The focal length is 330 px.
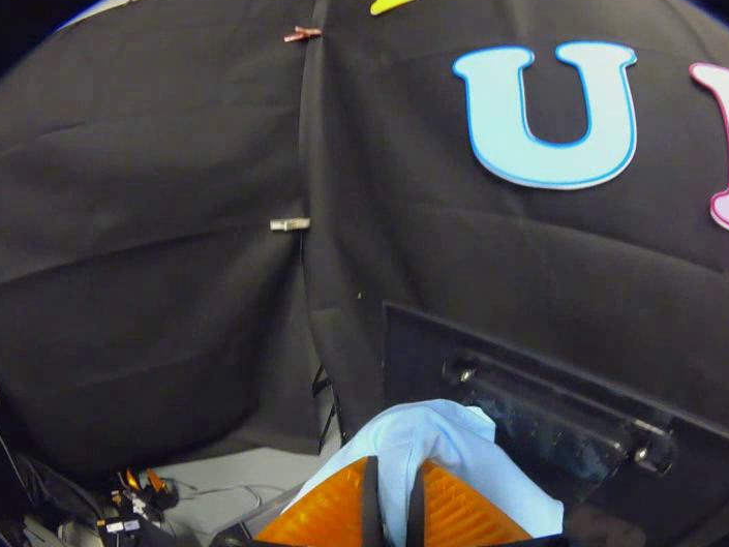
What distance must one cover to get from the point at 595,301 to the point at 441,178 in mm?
379

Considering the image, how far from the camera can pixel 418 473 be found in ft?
0.34

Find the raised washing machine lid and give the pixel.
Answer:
(587, 430)

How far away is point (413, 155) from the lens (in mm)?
651

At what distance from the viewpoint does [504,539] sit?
54 mm

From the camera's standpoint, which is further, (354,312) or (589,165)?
(354,312)

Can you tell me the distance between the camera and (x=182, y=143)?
0.68 meters

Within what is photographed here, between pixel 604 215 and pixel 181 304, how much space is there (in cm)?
93.1

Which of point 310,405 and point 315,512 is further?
point 310,405

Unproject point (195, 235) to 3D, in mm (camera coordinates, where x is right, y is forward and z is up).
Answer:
(-425, 757, 121)

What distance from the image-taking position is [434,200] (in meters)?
0.64

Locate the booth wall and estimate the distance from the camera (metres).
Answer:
[142, 245], 0.684 metres

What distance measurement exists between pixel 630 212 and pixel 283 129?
2.671 feet

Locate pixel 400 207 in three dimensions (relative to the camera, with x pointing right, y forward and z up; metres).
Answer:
(0.076, 0.712, 0.167)

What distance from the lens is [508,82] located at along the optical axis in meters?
0.44

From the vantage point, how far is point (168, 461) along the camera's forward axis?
99.6 centimetres

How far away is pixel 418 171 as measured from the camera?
65.0 centimetres

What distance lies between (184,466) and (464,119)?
5.489ft
